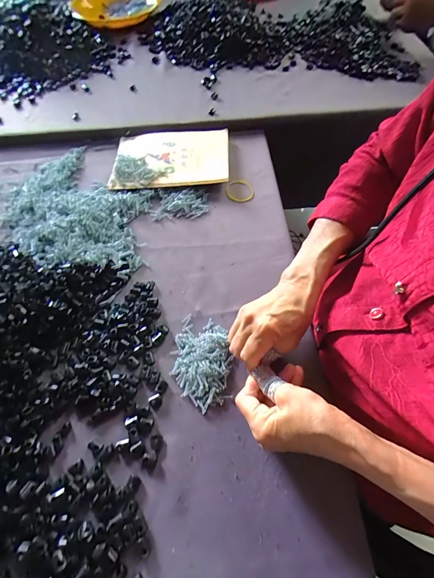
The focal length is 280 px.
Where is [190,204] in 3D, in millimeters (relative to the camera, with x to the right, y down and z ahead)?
(-44, -141, 464)

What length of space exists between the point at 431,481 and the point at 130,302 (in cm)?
35.3

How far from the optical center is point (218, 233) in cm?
44.3

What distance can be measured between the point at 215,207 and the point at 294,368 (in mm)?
287

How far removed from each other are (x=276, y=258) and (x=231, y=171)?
7.49 inches

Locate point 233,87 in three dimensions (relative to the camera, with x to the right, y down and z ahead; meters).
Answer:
(0.036, -0.442, 0.610)

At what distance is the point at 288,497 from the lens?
278 mm

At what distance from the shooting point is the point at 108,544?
25.8cm

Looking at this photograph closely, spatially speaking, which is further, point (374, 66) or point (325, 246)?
point (374, 66)

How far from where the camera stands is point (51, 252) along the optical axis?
0.40m

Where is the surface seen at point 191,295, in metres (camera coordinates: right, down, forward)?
(-0.035, 0.009, 0.391)

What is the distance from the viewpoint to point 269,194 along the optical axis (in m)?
0.48

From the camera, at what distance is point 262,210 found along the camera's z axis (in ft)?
1.53

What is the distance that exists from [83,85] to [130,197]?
387mm

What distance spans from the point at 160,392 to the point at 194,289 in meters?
0.14

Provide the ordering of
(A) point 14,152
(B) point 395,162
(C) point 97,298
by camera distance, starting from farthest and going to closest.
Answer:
(A) point 14,152, (C) point 97,298, (B) point 395,162

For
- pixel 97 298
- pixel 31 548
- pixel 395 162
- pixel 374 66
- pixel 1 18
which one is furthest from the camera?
pixel 1 18

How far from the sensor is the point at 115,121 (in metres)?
0.72

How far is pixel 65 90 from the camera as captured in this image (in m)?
0.64

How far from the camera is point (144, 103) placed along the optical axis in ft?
2.20

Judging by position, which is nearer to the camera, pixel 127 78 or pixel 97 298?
pixel 97 298

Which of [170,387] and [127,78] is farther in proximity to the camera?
[127,78]

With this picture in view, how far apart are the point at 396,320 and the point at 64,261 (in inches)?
16.27
